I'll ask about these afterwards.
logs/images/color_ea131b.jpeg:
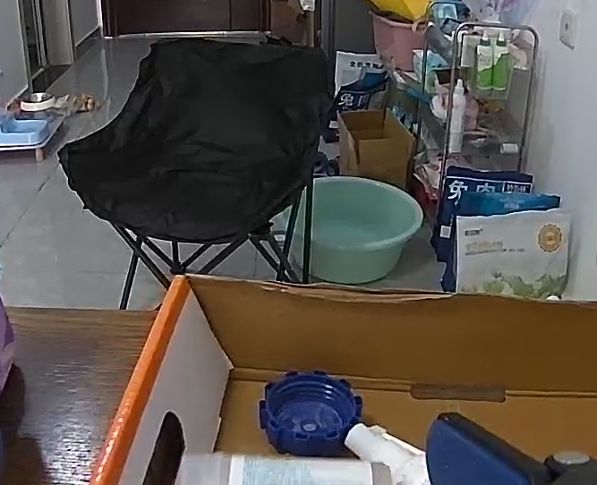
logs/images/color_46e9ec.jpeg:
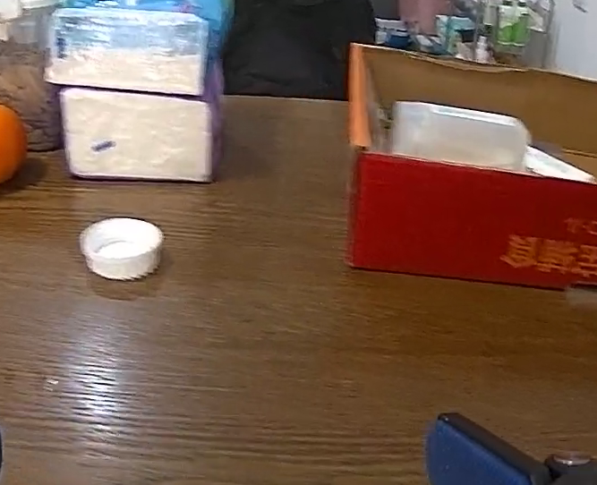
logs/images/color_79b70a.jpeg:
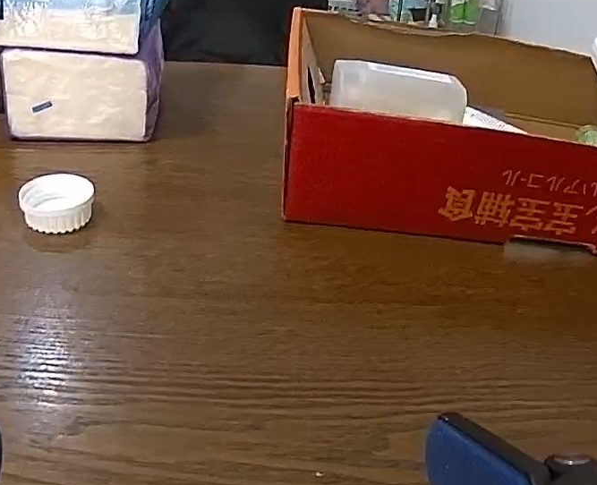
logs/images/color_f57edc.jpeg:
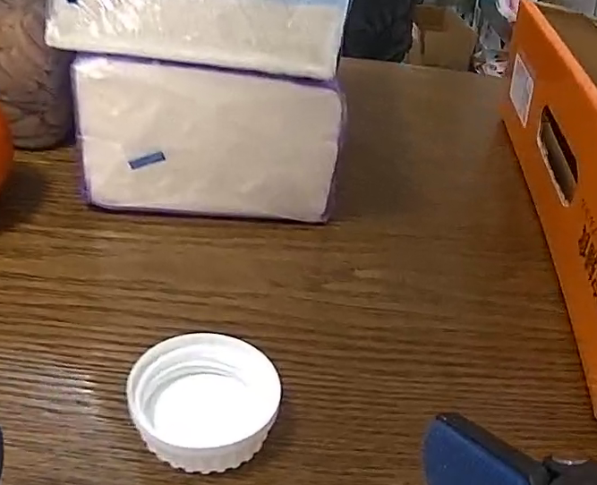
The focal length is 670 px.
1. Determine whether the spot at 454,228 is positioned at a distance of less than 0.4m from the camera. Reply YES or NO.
YES
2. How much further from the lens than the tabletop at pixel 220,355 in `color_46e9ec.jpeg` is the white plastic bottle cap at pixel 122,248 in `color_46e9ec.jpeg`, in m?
~0.05m
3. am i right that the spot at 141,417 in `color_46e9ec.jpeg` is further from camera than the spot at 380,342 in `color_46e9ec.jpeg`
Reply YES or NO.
NO
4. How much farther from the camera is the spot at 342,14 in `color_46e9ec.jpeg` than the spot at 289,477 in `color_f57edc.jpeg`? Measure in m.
1.47m
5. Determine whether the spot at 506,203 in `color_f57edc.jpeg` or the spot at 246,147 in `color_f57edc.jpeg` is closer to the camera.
the spot at 246,147 in `color_f57edc.jpeg`
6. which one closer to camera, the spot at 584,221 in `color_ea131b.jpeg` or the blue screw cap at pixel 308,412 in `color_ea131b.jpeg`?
the blue screw cap at pixel 308,412 in `color_ea131b.jpeg`
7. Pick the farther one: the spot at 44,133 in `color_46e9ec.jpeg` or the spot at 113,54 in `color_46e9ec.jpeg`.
the spot at 44,133 in `color_46e9ec.jpeg`
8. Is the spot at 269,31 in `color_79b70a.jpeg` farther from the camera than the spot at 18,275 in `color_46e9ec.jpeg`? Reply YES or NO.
YES
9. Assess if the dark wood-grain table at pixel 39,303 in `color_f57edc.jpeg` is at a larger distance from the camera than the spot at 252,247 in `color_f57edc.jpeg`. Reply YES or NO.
NO
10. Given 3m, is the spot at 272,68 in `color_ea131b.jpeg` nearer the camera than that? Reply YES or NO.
YES
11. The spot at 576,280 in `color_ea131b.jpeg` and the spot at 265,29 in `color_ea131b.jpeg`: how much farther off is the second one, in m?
~2.80m
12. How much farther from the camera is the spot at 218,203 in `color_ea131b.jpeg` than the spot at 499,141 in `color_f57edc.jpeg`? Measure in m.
1.02m
